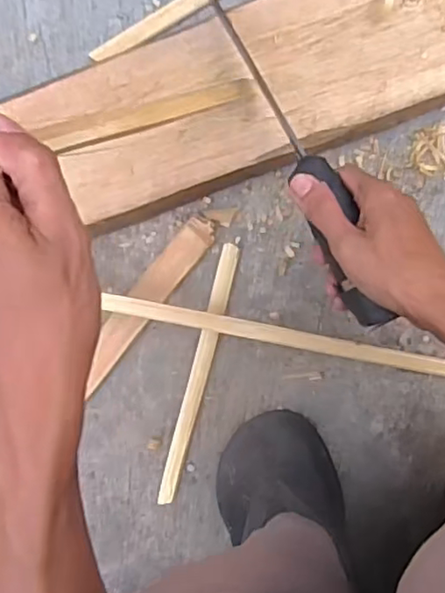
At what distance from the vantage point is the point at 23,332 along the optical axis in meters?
0.278

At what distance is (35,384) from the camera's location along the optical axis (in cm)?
28.1

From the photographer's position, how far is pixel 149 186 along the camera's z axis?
0.510 m

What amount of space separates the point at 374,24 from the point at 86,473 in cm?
46.4

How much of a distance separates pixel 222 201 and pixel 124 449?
249 mm

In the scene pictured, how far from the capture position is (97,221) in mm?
527

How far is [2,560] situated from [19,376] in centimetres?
8.8

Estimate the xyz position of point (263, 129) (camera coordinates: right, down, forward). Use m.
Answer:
(0.035, -0.129, 0.483)

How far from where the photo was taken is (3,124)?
0.290 m

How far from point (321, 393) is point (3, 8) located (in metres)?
0.433

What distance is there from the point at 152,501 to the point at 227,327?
18.7 cm

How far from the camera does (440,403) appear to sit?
515 mm

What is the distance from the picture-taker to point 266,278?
0.547m

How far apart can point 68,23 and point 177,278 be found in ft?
0.779

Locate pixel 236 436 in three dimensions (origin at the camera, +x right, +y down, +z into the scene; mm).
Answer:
(16, 128, 549)

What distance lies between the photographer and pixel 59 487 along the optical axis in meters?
0.290

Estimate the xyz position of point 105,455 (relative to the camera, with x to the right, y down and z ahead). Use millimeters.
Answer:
(-105, 150, 587)

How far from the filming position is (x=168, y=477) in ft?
1.882
